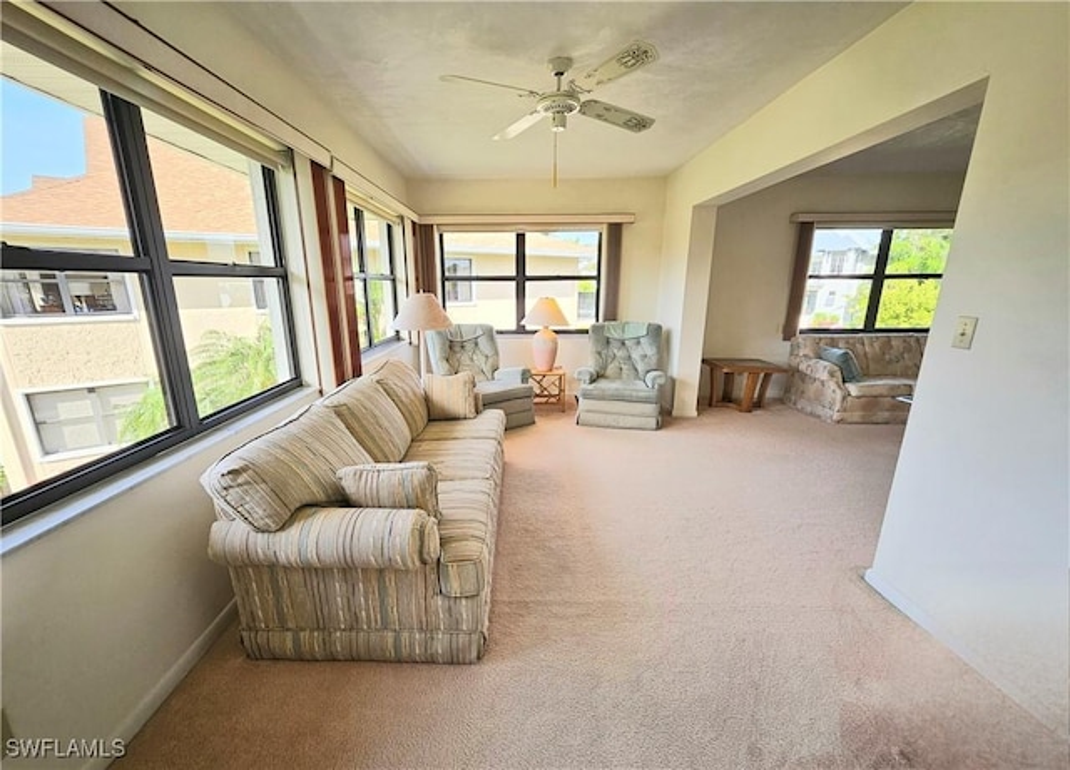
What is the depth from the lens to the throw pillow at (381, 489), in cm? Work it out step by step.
Edges: (338, 483), (438, 483)
True span parallel to the image plane ≈ 35.5 cm
Apparent span = 438 - 338 = 100 px
Focal length ≈ 410 px
Distance from the camera = focal length · true span / apparent span = 410 · 35.5 / 100 = 145.6 cm
